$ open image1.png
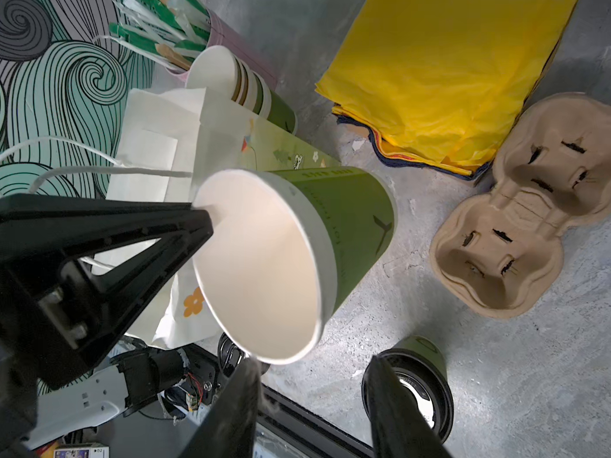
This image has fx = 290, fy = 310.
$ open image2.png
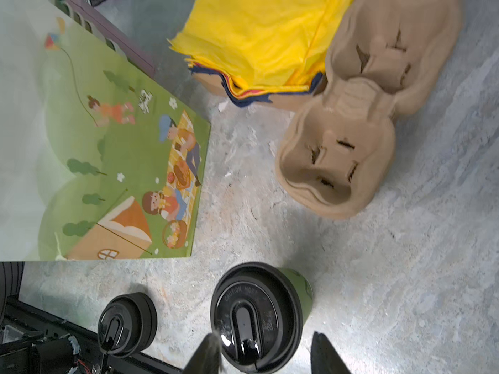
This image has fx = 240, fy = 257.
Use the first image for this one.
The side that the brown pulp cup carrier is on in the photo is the right.
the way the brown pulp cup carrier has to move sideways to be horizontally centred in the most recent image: left.
